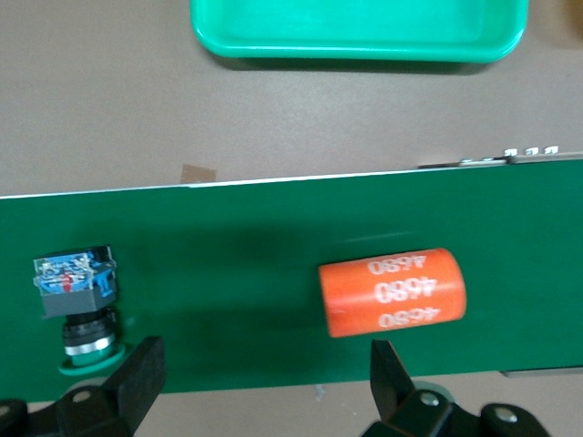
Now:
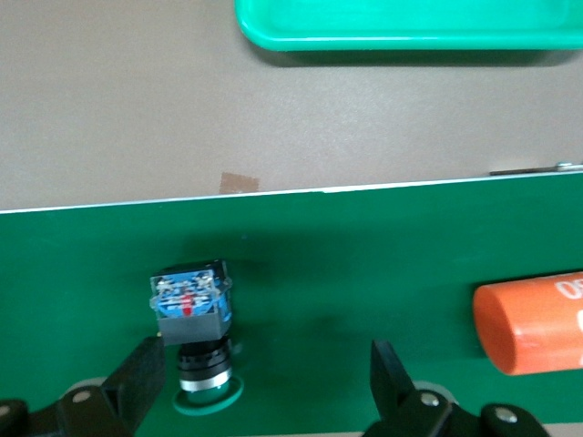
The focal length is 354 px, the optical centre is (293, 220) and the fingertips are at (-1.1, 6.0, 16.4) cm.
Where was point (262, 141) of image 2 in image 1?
[219, 137]
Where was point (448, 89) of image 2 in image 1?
[382, 93]
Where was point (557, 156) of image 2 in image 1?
[474, 152]
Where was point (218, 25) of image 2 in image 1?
[177, 31]
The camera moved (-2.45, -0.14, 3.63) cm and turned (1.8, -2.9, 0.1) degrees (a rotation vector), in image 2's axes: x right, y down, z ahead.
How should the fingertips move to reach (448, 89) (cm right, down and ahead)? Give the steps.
In image 1: (382, 93)
Lens distortion: small
With the camera's turn undone = (382, 93) rotated by (-1.8, 2.9, -0.1) degrees = (400, 104)
Parallax in x = 400 - 448 = -48 px
Pixels from centre = 400 - 293 = 107 px
Depth = (focal length * move right - pixels from centre * move ahead) / parallax = (354 * (-2.45) - 107 * 3.63) / (-48) = (-867.3 - 388.41) / (-48) = -1255.71 / (-48) = 26.2 cm
Right of the camera: about 11.6 cm
Down from the camera: about -9.8 cm
From the fingertips = (right, down, depth) - fingertips = (11.6, -9.8, 26.2) - (-1.1, 6.0, 16.4) = (12.7, -15.8, 9.8) cm
If I closed now, would that point be between the fingertips? no
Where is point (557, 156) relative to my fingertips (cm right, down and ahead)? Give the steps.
In image 1: (474, 152)
Lens distortion: small
With the camera's turn undone = (474, 152) rotated by (-1.8, 2.9, -0.1) degrees = (496, 161)
Parallax in x = 496 - 557 = -61 px
Pixels from centre = 496 - 293 = 203 px
Depth = (focal length * move right - pixels from centre * move ahead) / parallax = (354 * (-2.45) - 203 * 3.63) / (-61) = (-867.3 - 736.89) / (-61) = -1604.19 / (-61) = 26.3 cm
Right of the camera: about 19.9 cm
Down from the camera: about -4.8 cm
From the fingertips = (right, down, depth) - fingertips = (19.9, -4.8, 26.3) - (-1.1, 6.0, 16.4) = (21.0, -10.8, 9.9) cm
If I closed now, would that point be between the fingertips? no
